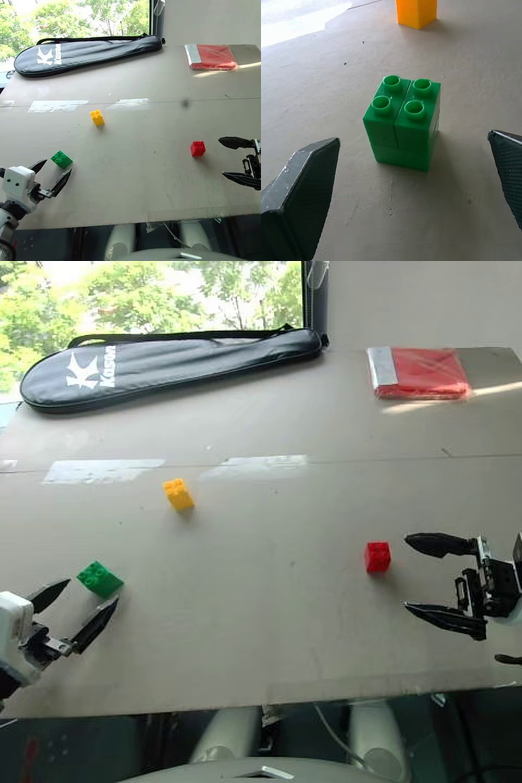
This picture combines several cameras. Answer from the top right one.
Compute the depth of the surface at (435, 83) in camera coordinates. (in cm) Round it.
11
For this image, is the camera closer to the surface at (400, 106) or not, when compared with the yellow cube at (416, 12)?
Yes.
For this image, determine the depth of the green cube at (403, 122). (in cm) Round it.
10
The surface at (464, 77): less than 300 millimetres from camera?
Yes.
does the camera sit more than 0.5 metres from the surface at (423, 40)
No.
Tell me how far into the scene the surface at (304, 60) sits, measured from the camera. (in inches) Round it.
9
